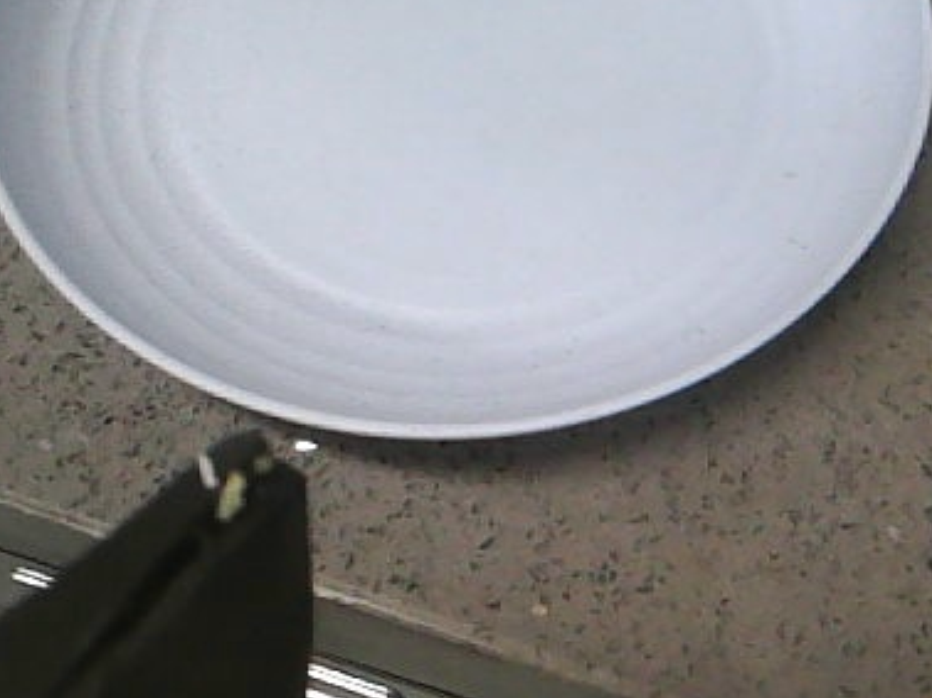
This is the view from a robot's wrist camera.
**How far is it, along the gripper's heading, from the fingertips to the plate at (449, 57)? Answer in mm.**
roughly 211 mm

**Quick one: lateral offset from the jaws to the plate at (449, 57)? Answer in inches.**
left: 1.7 in

